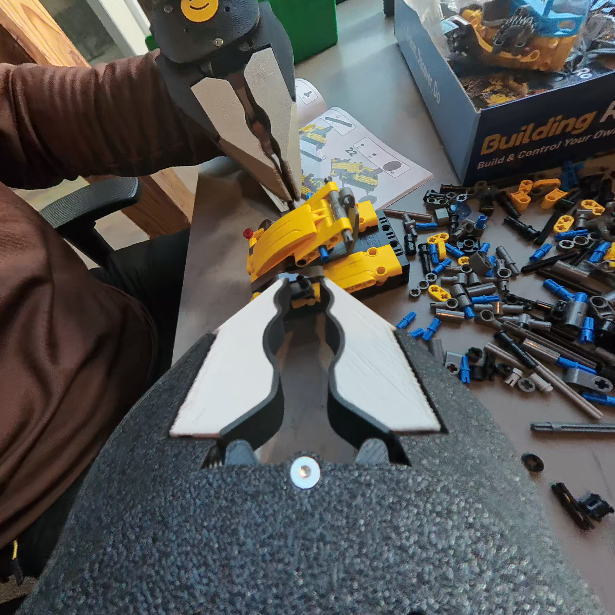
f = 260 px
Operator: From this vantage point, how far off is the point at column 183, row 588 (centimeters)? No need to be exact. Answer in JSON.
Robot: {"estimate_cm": 4}
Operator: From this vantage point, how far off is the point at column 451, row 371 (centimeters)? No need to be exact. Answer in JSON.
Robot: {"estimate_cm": 15}
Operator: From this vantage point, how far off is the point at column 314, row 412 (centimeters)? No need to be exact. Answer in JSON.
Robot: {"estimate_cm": 16}
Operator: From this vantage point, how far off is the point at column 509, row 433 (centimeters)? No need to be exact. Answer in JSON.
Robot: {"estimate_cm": 13}
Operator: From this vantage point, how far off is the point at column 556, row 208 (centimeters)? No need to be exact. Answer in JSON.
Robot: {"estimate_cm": 18}
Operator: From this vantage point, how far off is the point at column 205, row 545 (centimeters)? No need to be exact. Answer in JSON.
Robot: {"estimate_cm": 4}
